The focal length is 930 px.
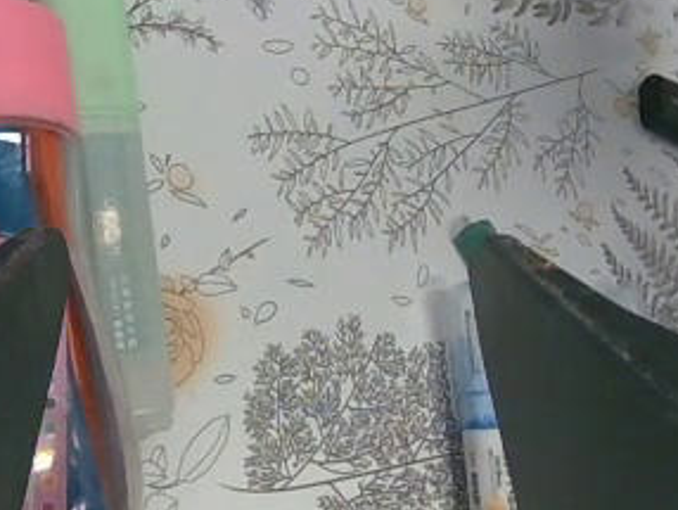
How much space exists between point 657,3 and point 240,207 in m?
0.243

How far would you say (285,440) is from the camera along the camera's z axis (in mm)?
257

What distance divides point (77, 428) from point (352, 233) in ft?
0.405

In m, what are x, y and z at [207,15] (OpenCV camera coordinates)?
(-0.039, -0.070, 0.266)

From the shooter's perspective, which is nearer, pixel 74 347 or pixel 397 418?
pixel 74 347

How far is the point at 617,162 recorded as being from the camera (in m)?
0.367

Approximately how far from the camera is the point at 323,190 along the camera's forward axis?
0.280 metres

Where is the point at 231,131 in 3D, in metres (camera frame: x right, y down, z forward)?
(-0.031, -0.035, 0.264)

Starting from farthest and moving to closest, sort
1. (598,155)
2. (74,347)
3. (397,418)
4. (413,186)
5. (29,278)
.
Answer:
(598,155) → (413,186) → (397,418) → (74,347) → (29,278)

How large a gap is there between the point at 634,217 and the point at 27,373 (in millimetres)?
286

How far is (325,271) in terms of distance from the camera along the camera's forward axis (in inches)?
10.81

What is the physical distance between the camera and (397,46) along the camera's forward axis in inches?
12.19

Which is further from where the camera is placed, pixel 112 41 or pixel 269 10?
pixel 269 10

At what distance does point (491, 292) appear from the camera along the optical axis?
0.471 ft

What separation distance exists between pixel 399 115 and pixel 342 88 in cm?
2.3

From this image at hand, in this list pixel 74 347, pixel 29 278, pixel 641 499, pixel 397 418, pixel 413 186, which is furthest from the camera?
pixel 413 186

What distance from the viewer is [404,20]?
0.314 meters

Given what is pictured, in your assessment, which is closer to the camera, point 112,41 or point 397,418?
point 112,41

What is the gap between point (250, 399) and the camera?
253 millimetres

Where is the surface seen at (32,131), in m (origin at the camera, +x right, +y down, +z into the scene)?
(-0.064, -0.026, 0.189)

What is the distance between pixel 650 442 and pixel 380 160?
215 millimetres

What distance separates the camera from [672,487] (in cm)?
8.2

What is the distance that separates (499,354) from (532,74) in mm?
227
